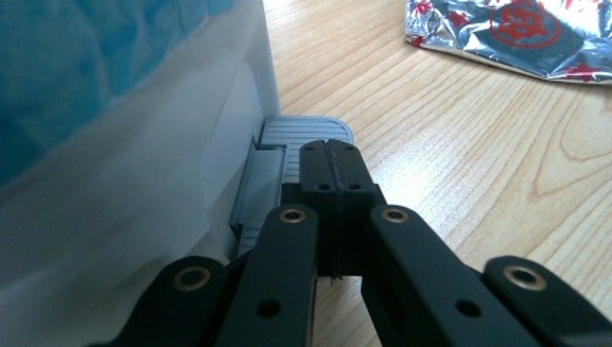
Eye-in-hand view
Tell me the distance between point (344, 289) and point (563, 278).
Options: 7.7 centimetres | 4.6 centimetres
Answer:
7.7 centimetres
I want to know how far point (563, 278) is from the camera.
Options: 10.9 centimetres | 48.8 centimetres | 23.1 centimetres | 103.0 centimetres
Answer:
10.9 centimetres
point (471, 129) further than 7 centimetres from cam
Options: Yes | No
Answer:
Yes
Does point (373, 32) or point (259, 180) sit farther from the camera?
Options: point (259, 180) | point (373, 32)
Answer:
point (373, 32)
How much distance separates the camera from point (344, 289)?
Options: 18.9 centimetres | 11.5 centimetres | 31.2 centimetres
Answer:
11.5 centimetres
